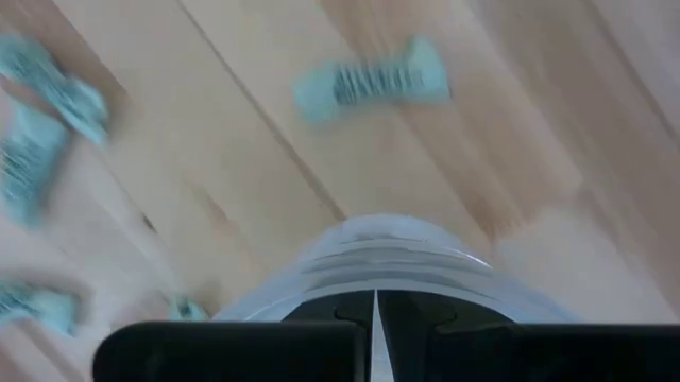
is the cup at 388,266 within 0.055 m of the gripper fingertips, measured straight-line? Answer yes or no.

yes

Is 0.023 m of forward travel enough to carry the fingertips beyond the point where they line up with the sachet at 371,81? Answer yes or no.

no

If the robot picked up the cup at 388,266 and carried it over to the sachet at 371,81, would it move up or down in the image?

up

